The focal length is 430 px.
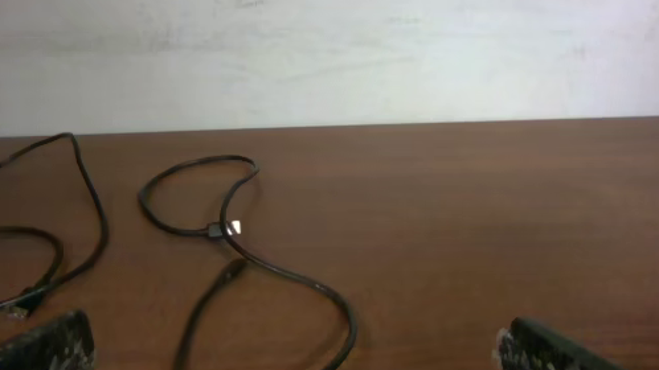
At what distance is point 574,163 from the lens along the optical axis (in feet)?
1.758

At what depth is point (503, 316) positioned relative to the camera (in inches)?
12.76

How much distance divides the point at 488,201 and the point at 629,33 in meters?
0.359

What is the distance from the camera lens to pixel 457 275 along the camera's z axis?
1.185ft

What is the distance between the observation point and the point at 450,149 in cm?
56.3

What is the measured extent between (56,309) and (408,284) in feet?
0.907

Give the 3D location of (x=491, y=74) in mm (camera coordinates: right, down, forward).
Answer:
(226, -155, 613)

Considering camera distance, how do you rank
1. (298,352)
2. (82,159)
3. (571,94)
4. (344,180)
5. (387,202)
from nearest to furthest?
(298,352)
(387,202)
(344,180)
(82,159)
(571,94)

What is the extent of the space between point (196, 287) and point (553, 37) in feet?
1.837

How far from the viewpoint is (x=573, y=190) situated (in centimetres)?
47.8

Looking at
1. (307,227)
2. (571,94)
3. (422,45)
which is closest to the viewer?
(307,227)

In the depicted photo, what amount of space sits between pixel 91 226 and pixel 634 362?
45.8cm

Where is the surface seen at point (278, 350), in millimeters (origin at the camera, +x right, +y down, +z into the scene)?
(-35, 114, 293)

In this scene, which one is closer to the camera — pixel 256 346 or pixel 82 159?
pixel 256 346

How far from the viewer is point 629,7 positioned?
0.583 meters

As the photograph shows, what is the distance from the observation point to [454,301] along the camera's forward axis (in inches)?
13.23

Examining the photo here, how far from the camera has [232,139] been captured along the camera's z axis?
1.928ft

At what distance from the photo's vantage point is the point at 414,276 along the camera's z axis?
358 millimetres

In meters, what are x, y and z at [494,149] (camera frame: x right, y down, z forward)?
(0.211, -0.045, 0.564)

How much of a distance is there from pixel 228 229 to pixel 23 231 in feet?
0.666

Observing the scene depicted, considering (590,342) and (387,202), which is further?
(387,202)

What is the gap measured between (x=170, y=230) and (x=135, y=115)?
0.273m
